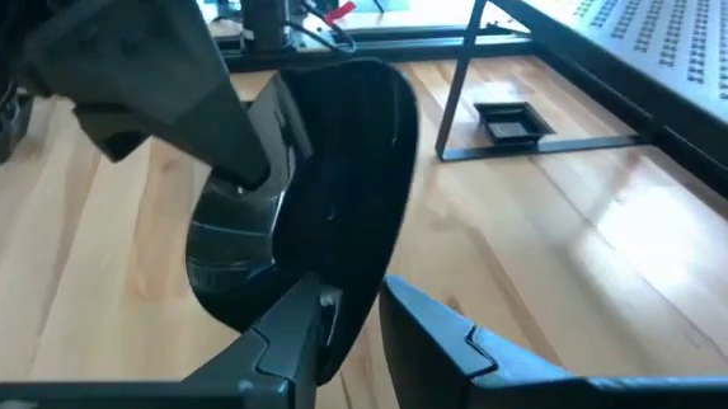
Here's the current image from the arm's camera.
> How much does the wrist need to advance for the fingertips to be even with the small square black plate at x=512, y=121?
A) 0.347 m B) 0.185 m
A)
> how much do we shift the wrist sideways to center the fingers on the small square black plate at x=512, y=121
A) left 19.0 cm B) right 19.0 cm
B)
